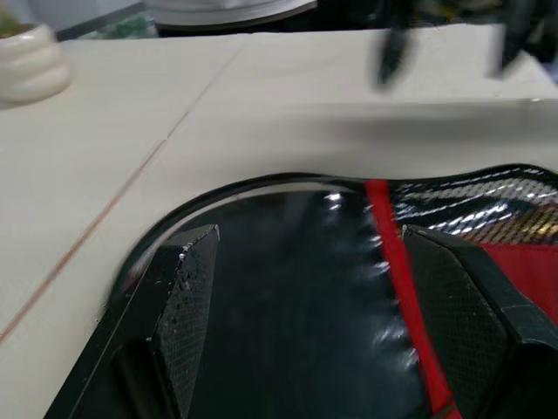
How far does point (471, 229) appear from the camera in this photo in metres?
0.200

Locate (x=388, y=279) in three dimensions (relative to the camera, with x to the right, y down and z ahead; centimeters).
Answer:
(6.0, 3.7, 18.7)

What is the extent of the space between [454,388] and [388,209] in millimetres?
158

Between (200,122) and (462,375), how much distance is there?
1.108ft

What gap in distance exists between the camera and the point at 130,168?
30.8 centimetres

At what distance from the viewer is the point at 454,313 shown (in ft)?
0.240

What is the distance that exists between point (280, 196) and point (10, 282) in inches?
7.36

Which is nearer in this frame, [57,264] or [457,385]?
[457,385]

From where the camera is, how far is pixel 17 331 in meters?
0.193

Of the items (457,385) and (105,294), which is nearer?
(457,385)

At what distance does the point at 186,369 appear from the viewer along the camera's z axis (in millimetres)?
71

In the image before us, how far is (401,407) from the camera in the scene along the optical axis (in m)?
0.141

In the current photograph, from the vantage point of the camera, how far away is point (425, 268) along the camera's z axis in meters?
0.089

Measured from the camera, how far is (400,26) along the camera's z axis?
0.218m

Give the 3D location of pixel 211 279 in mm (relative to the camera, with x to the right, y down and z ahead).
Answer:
(-19, 19, 96)

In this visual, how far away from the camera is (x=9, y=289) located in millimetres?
217

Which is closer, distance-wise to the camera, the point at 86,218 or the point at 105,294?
the point at 105,294

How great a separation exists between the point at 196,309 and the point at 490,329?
0.197 ft

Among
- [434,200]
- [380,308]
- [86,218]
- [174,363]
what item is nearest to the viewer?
[174,363]

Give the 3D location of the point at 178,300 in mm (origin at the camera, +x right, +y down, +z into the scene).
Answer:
(-20, 18, 69)

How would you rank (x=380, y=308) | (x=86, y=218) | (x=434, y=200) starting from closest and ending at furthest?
(x=380, y=308)
(x=434, y=200)
(x=86, y=218)

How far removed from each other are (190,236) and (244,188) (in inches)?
6.53

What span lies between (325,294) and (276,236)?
0.052 meters
